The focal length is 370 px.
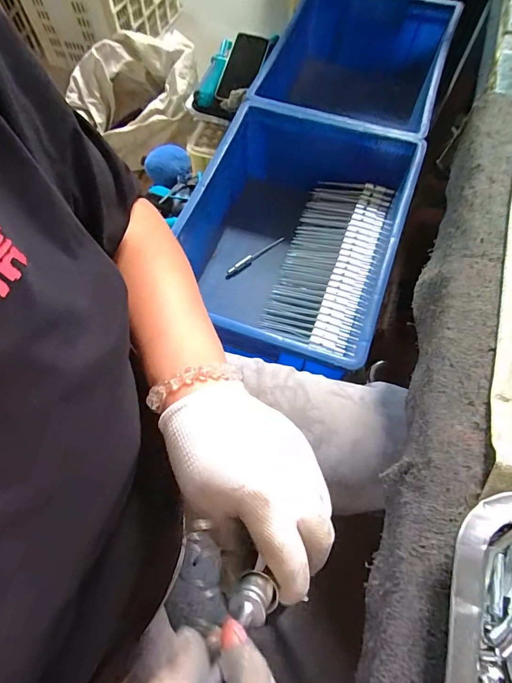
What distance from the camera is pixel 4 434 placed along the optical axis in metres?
0.147

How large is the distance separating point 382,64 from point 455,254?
88.1cm

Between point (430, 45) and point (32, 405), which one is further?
point (430, 45)

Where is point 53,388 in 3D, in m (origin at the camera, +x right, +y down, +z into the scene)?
(-0.092, 0.022, 0.162)

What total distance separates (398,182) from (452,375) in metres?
0.506

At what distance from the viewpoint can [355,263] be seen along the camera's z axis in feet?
1.942

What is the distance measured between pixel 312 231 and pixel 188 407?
0.483 m

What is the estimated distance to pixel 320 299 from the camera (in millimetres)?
560

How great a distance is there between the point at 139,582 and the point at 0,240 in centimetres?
26.6

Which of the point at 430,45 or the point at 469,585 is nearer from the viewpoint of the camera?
the point at 469,585

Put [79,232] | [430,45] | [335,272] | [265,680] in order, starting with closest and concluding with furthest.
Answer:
[265,680]
[79,232]
[335,272]
[430,45]

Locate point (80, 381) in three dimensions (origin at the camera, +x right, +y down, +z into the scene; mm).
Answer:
(-86, 20, 174)

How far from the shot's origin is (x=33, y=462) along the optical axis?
15.5cm

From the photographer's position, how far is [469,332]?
0.853 feet

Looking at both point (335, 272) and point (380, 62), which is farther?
point (380, 62)

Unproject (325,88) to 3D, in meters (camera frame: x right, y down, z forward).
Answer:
(0.183, -0.681, 1.053)

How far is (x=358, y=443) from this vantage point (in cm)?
33.3

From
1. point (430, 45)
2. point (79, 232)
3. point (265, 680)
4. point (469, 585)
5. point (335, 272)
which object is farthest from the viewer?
point (430, 45)

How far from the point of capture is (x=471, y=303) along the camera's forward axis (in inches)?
10.61

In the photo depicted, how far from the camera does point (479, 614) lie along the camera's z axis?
0.167 meters

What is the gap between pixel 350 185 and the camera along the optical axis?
664mm

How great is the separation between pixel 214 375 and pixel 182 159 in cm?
55.6

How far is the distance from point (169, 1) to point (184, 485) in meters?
1.632
